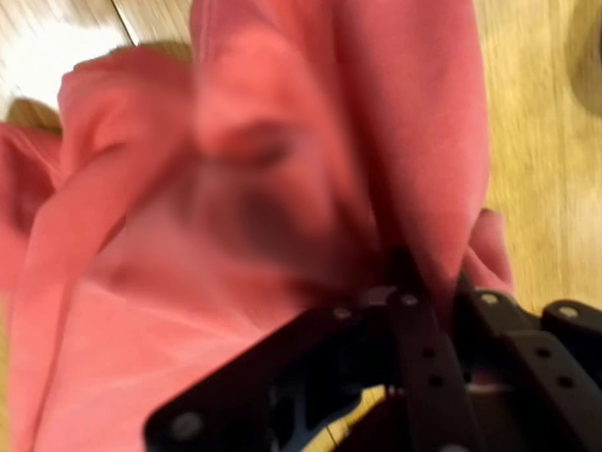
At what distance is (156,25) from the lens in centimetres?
31.5

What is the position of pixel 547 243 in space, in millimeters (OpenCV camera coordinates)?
(258, 18, 483)

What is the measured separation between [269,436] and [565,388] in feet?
0.179

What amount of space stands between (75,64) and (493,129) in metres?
0.324

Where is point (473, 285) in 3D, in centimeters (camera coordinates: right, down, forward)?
(5.1, 1.8, 13.8)

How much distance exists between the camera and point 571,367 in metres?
0.090

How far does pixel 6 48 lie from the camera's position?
30.6 cm

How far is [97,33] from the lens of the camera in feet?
1.020

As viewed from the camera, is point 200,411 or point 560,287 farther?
point 560,287

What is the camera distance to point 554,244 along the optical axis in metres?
0.486

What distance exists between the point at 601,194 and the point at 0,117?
1.706ft

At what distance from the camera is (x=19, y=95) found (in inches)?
12.62

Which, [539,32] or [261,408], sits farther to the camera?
[539,32]

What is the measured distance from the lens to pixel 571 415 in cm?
7.5

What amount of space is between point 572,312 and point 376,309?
1.94 inches

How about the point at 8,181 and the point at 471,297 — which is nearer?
the point at 471,297

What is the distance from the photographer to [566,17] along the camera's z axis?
36.7cm

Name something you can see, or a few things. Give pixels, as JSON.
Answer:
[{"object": "shirt", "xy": [426, 121]}]
